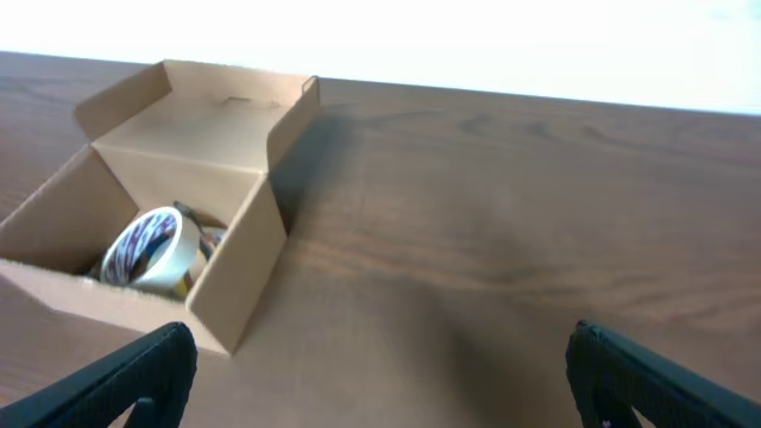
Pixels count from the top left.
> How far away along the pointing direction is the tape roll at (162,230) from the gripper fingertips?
The tape roll at (162,230): 26.5cm.
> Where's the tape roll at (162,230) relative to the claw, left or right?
Left, judging by the image.
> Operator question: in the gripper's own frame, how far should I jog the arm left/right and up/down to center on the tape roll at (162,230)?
Go 21.4cm to the left and 10.3cm down.
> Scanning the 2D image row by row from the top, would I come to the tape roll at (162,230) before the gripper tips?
Yes.
